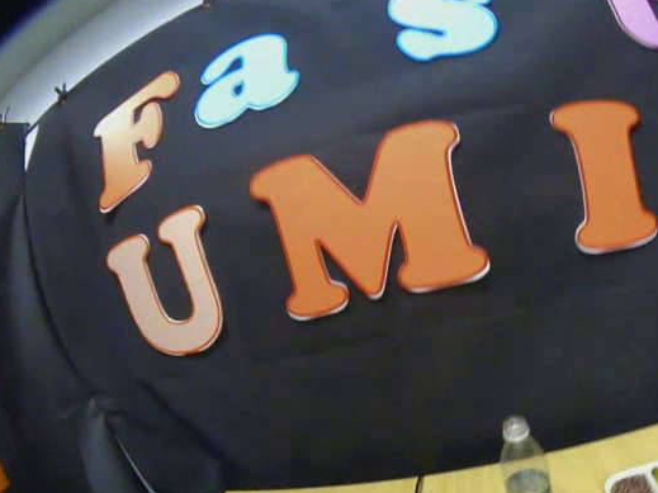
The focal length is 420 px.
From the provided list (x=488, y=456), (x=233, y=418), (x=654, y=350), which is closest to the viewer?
(x=654, y=350)

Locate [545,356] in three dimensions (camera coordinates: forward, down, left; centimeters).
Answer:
(59.7, 20.9, -36.7)

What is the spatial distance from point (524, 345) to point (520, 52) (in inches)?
23.56

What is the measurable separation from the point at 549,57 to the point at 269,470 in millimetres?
1095

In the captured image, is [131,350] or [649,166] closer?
[649,166]

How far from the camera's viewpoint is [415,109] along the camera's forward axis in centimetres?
65.2

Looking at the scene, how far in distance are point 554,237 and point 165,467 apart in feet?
3.595

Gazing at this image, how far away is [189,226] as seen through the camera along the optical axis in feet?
2.577

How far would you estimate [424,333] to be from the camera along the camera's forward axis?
2.165ft

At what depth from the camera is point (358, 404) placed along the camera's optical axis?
2.311 feet

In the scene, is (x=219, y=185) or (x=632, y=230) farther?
(x=219, y=185)

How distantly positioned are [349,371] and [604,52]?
82.4 centimetres

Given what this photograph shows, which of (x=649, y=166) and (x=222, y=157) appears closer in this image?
(x=649, y=166)

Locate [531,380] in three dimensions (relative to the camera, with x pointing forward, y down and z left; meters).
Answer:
(0.605, 0.263, -0.348)

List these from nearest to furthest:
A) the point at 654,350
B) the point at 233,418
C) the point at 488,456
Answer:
the point at 654,350 → the point at 488,456 → the point at 233,418

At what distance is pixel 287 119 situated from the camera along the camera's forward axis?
2.381ft

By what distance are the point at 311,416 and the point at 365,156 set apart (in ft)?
1.805

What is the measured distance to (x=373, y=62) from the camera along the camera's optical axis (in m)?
0.676

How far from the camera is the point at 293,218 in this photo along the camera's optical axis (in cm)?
71.2

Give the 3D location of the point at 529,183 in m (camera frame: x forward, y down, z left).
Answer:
(0.602, -0.130, -0.313)

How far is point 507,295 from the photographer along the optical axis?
0.615 meters

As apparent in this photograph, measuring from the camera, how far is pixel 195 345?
807mm

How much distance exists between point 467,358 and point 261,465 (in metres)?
0.546
